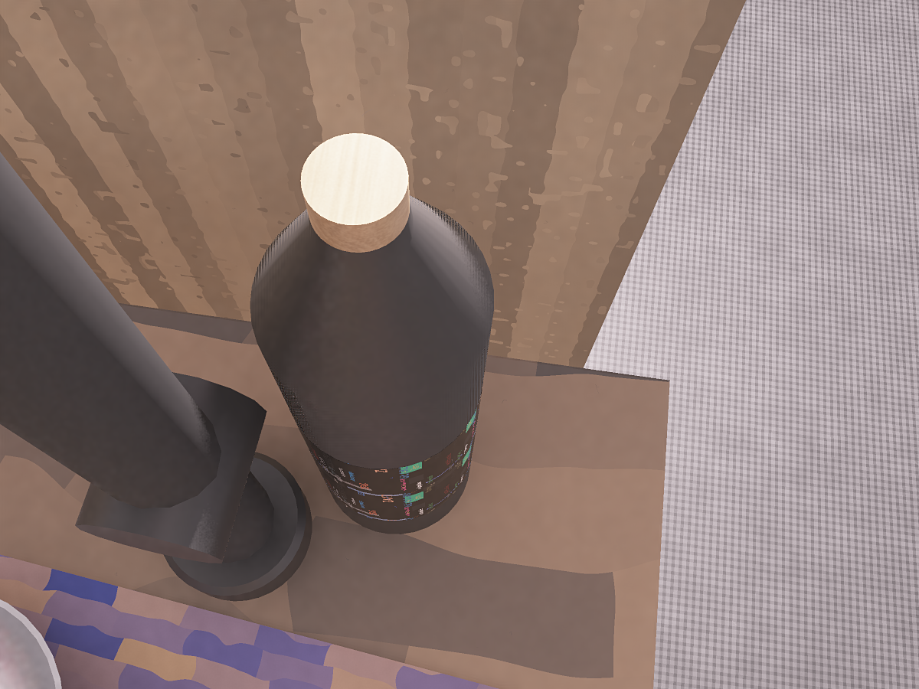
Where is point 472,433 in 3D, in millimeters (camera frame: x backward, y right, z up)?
(-419, 6, -42)

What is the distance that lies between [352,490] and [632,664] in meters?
0.196

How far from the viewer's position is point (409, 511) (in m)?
0.462

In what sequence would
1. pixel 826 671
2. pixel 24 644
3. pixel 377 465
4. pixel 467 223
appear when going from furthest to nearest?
pixel 826 671 > pixel 467 223 > pixel 24 644 > pixel 377 465

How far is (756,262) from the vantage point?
5.422 feet

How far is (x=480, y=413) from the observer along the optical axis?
549 millimetres

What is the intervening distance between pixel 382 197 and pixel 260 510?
0.826ft

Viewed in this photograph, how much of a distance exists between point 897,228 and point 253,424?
1618mm

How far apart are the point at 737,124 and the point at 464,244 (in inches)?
63.36

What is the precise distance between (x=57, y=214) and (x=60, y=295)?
2.687 feet

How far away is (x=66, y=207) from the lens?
3.038 feet

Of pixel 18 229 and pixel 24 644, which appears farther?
pixel 24 644

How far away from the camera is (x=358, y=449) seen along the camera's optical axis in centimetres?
35.0

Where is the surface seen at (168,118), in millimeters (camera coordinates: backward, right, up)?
(-749, -245, 191)

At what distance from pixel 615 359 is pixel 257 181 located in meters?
0.897

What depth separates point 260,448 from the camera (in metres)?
0.537

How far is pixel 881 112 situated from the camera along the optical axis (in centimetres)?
178.8

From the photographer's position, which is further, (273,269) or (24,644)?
(24,644)

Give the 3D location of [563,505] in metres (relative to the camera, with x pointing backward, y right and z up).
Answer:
(-0.529, 0.062, -0.096)

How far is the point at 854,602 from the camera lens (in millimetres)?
1425

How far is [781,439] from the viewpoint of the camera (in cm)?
152.4

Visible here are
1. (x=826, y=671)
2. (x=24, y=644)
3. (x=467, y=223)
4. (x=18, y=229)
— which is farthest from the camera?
(x=826, y=671)

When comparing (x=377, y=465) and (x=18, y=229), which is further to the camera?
(x=377, y=465)
